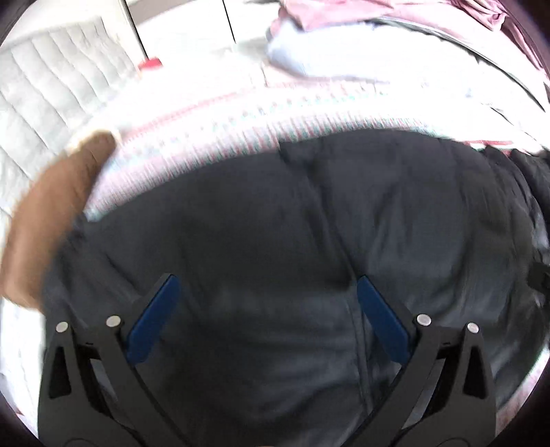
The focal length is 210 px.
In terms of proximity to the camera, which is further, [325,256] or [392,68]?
[392,68]

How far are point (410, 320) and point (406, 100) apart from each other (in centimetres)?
43.3

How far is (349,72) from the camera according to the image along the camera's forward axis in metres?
0.307

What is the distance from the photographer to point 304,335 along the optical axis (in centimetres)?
13.6

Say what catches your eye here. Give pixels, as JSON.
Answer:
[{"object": "puffy black quilted jacket", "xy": [292, 248]}, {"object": "brown garment", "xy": [48, 213]}]

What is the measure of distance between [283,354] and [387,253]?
112 mm

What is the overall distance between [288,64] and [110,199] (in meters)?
0.417

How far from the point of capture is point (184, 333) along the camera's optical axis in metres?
0.140

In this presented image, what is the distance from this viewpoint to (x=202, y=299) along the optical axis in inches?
6.23

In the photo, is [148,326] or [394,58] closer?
[148,326]

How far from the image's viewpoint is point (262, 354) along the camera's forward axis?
13.0 centimetres

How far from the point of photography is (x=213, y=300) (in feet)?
0.518

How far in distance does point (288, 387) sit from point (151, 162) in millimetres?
402

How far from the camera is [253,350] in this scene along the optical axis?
13.2 cm

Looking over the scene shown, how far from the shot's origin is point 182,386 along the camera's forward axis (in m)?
0.112

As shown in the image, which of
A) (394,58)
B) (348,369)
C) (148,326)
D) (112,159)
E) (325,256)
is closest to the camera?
(148,326)

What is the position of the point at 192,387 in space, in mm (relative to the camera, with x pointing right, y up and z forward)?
(-58, -125, 112)

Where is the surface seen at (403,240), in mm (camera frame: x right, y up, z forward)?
(112, -17, 151)
